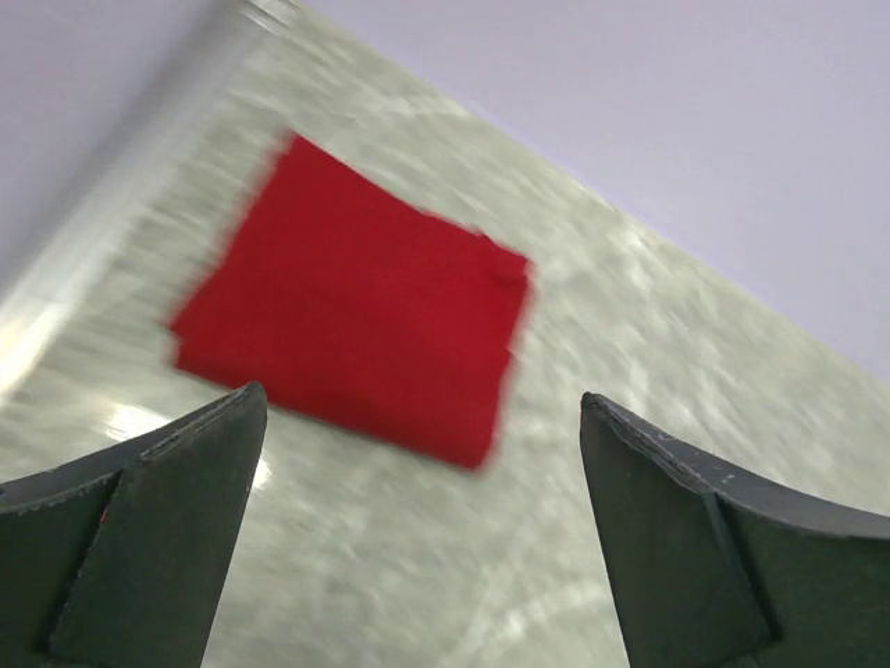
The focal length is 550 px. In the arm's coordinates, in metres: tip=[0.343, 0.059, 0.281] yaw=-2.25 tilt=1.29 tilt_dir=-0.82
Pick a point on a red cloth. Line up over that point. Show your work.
Red cloth: at (371, 312)
Going straight down, the gripper lands at: (269, 491)
Offset right in the image ≈ 0.056 m
Offset up in the image ≈ 0.135 m
Image right, in the arm's axes = (cos(yaw), sin(yaw)) = (cos(-2.25), sin(-2.25)) = (-0.628, -0.778)
Image up, in the arm's axes = (-sin(yaw), cos(yaw)) = (0.778, -0.628)
Move = offset right · image right + offset up · image up = 0.056 · (-0.628, -0.778) + 0.135 · (0.778, -0.628) = (0.070, -0.128) m
Goal = tip + move = (0.343, 0.059) + (0.070, -0.128) = (0.413, -0.069) m
Distance to move = √(0.070² + (-0.128)²) = 0.146 m
Already lined up (within 0.02 m)? 0.146 ≥ 0.02, so no
